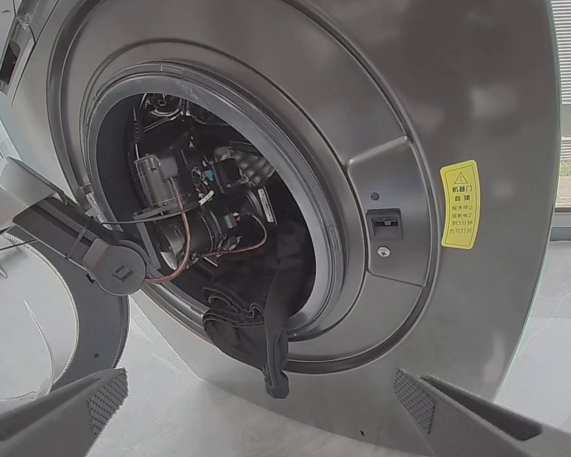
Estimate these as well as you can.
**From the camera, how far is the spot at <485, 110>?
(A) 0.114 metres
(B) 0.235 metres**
A

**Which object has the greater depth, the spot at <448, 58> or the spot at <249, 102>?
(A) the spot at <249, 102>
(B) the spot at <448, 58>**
A

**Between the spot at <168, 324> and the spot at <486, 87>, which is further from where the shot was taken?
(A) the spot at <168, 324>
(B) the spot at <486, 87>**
A

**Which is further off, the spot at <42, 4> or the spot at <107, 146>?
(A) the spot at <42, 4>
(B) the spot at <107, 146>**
B

